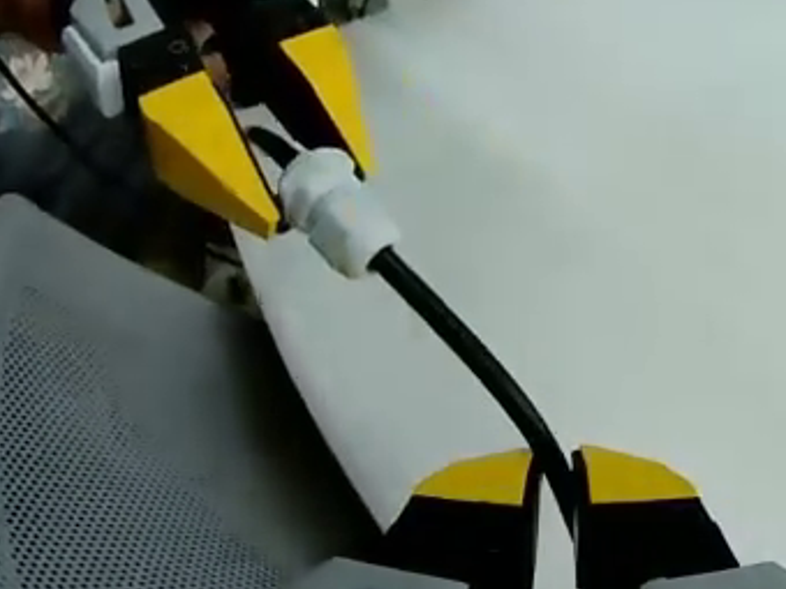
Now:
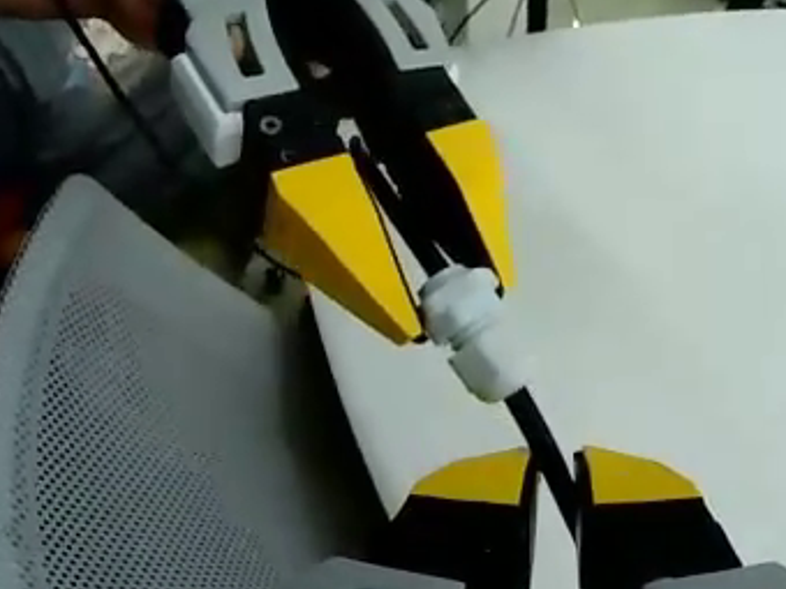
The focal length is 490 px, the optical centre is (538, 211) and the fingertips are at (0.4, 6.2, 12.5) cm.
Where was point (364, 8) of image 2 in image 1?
out of view
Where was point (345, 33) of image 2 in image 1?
out of view
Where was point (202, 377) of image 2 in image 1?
[159, 376]
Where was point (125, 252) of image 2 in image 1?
[67, 261]
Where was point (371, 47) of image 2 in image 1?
out of view
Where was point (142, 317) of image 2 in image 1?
[93, 323]
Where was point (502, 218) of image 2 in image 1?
[355, 106]
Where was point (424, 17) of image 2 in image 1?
out of view
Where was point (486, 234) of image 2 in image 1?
[339, 121]
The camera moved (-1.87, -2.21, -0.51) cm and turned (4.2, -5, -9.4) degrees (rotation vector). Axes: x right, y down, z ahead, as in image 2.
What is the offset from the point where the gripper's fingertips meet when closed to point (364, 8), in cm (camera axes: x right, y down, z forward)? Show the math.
In image 1: out of view, so can't triangulate
Estimated depth ~ 14.8 cm
Right of the camera ~ -5.9 cm
Down from the camera ~ -6.9 cm
From the fingertips = (right, down, depth) - fingertips = (-5.9, -6.9, 14.8) - (0.4, 6.2, 12.5) = (-6.3, -13.1, 2.3) cm
Between the fingers? no
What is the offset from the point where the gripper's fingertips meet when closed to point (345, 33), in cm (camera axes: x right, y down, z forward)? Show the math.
In image 1: out of view, so can't triangulate
Estimated depth ~ 15.0 cm
Right of the camera ~ -6.6 cm
Down from the camera ~ -6.1 cm
From the fingertips = (right, down, depth) - fingertips = (-6.6, -6.1, 15.0) - (0.4, 6.2, 12.5) = (-7.0, -12.3, 2.5) cm
Between the fingers? no
